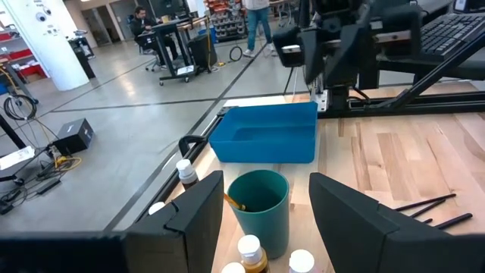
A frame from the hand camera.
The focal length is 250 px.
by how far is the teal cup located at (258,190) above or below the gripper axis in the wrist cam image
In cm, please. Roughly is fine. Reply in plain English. 15 cm down relative to the gripper axis.
